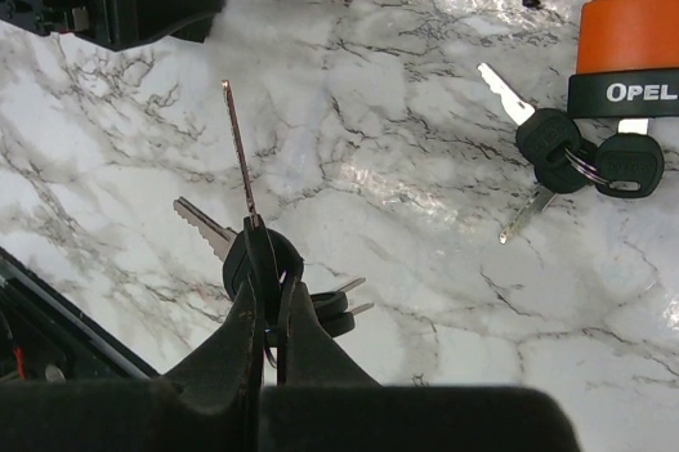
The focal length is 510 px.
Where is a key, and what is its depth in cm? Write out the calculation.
Pixel: (546, 130)
Edge pixels: (478, 68), (564, 155)
Size in pixels = sqrt((564 - 478)**2 + (155 - 68)**2) = 122 px
Physical size ~ 5.2 cm
Depth = focal length * physical size / size in pixels = 510 * 5.2 / 122 = 21.7 cm
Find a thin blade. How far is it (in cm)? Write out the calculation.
Pixel: (518, 108)
Edge pixels: (478, 68), (527, 117)
Size in pixels = sqrt((527 - 478)**2 + (117 - 68)**2) = 69 px
Physical size ~ 3.0 cm
Depth = focal length * physical size / size in pixels = 510 * 3.0 / 69 = 22.2 cm
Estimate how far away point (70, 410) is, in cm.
3.3
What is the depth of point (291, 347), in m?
0.10
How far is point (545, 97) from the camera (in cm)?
20.6
